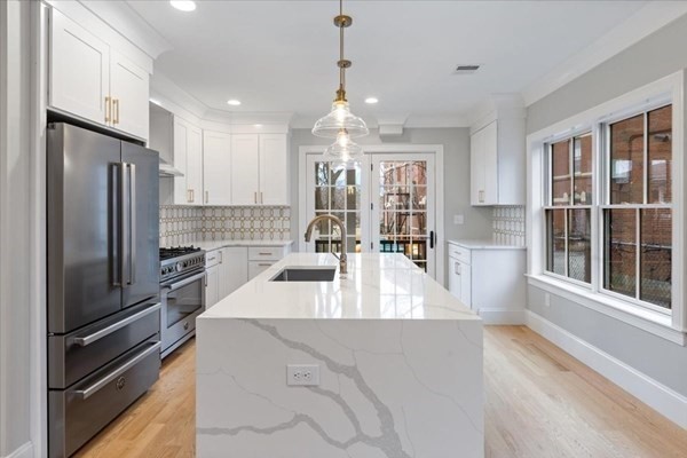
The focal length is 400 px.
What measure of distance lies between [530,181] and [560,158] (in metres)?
0.37

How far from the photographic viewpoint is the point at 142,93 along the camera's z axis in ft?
9.15

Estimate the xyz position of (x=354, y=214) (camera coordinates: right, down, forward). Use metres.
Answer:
(0.15, -0.19, 5.46)

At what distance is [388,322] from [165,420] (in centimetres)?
174

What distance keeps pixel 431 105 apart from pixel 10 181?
4125 mm

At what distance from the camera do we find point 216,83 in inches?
155

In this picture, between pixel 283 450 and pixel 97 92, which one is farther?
pixel 97 92

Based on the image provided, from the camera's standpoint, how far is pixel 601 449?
2111 millimetres

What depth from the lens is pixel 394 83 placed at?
392cm

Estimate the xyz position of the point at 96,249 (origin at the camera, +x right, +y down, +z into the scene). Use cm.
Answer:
(-132, 11, 216)

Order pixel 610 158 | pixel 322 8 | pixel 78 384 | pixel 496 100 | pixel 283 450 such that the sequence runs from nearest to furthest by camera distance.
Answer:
pixel 283 450 → pixel 78 384 → pixel 322 8 → pixel 610 158 → pixel 496 100

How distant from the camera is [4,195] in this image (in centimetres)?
177

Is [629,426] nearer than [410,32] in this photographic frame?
Yes

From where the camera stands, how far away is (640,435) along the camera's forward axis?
2.24 meters

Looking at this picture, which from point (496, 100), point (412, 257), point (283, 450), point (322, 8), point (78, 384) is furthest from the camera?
point (412, 257)

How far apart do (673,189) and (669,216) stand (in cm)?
29

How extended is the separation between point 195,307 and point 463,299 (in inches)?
118

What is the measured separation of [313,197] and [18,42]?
3.83m

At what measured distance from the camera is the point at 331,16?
2.62 meters

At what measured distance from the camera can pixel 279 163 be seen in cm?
513

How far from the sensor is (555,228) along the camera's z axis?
4109 mm

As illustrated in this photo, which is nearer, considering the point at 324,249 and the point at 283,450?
the point at 283,450

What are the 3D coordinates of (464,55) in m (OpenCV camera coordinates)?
(0.99, -1.42, 3.29)
